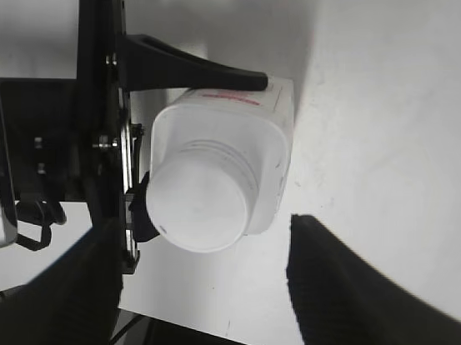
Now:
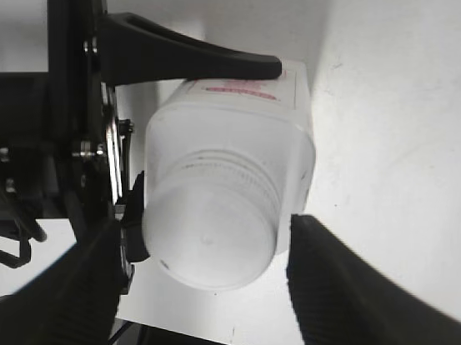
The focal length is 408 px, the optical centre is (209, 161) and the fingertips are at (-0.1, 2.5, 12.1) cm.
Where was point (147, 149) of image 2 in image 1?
[153, 142]
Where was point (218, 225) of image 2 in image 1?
[205, 197]
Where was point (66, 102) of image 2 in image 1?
[89, 103]
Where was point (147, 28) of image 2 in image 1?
[158, 47]
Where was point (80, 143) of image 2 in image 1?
[99, 137]
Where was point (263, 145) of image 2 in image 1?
[244, 138]
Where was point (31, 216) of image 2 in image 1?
[55, 199]
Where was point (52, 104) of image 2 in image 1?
[78, 104]
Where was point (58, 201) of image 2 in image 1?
[79, 184]
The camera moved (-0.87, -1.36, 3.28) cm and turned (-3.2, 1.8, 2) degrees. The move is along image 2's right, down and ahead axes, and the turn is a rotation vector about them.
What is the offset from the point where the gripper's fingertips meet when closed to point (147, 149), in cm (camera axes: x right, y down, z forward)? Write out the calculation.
In image 1: (153, 142)
Lens distortion: small
Corrected for the turn = (153, 142) rotated by (3.2, -1.8, -2) degrees = (139, 121)
Disparity in y = 121 - 149 = -28 px
Pixels from centre = 121 - 161 = -40 px
Depth = (focal length × move down - pixels from centre × move ahead) / disparity = (408 × (-1.36) - (-40) × 3.28) / (-28) = (-554.88 - (-131.2)) / (-28) = -423.68 / (-28) = 15.1 cm
Right of the camera = (x - centre x) × depth / focal length = (147 - 209) × 15.1 / 408 = -2.3 cm
Down from the camera = (y - centre y) × depth / focal length = (149 - 161) × 15.1 / 408 = -0.4 cm
From the fingertips = (right, down, depth) - fingertips = (-2.3, -0.4, 15.1) - (-0.1, 2.5, 12.1) = (-2.2, -2.9, 3.0) cm
If I closed now, would that point be between the fingertips? no
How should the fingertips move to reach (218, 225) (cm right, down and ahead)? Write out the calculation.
In image 1: (205, 197)
Lens distortion: small
Corrected for the turn = (205, 197) rotated by (3.2, -1.8, -2) degrees = (193, 174)
Disparity in y = 174 - 225 = -51 px
Pixels from centre = 174 - 161 = 13 px
Depth = (focal length × move down - pixels from centre × move ahead) / disparity = (408 × (-1.36) - 13 × 3.28) / (-51) = (-554.88 - 42.64) / (-51) = -597.52 / (-51) = 11.7 cm
Right of the camera = (x - centre x) × depth / focal length = (218 - 209) × 11.7 / 408 = 0.3 cm
Down from the camera = (y - centre y) × depth / focal length = (225 - 161) × 11.7 / 408 = 1.8 cm
From the fingertips = (right, down, depth) - fingertips = (0.3, 1.8, 11.7) - (-0.1, 2.5, 12.1) = (0.4, -0.7, -0.4) cm
If I closed now, would that point be between the fingertips? yes
